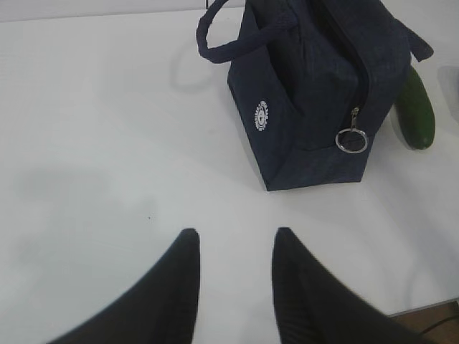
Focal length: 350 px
The remaining forward travel before the fingers are even with the small white round logo is 28.5 cm.
Taken left-right from the claw, the small white round logo is located 3.2 cm to the right.
